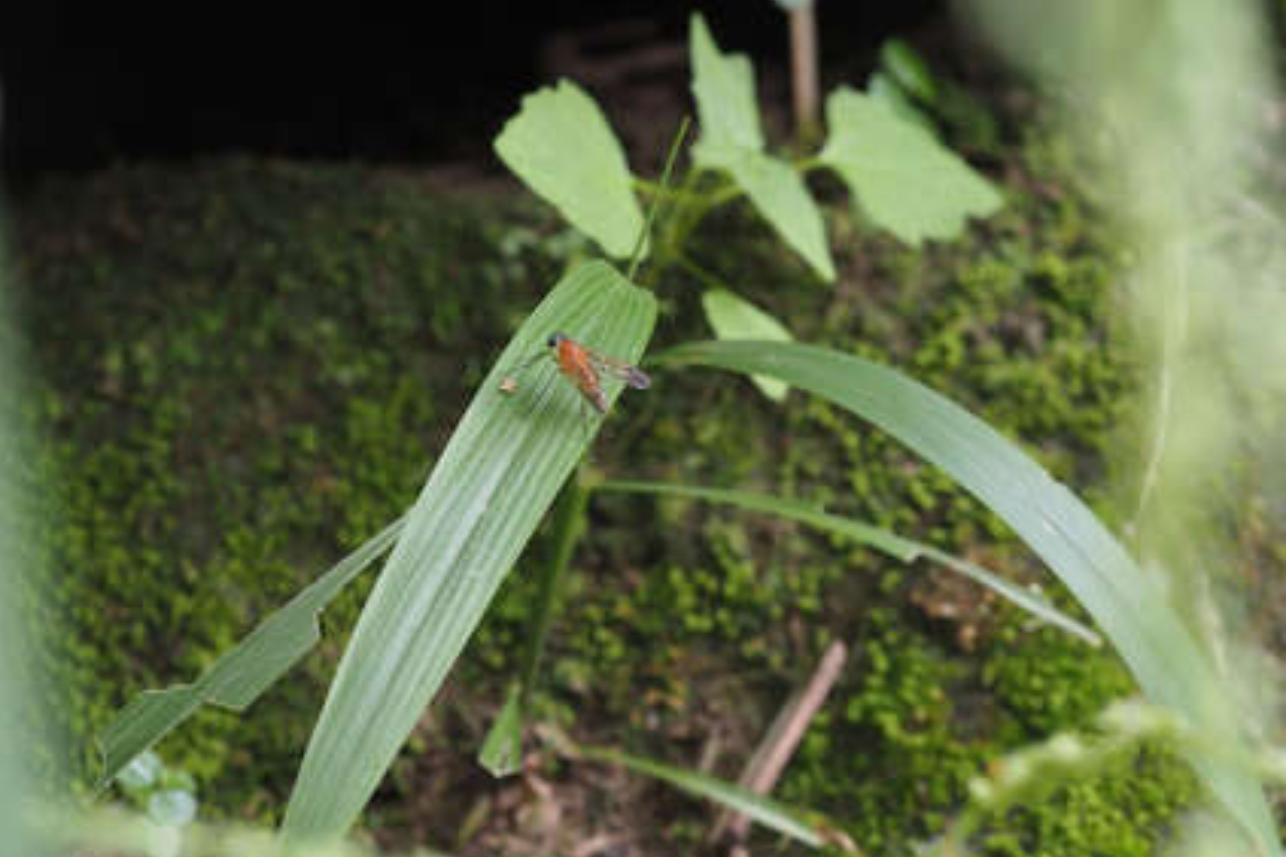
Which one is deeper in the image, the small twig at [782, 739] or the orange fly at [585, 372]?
the small twig

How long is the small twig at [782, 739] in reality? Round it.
2 centimetres

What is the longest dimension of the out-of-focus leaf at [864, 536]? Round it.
3 centimetres

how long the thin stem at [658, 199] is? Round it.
1 centimetre

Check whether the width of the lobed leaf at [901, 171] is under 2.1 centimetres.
yes

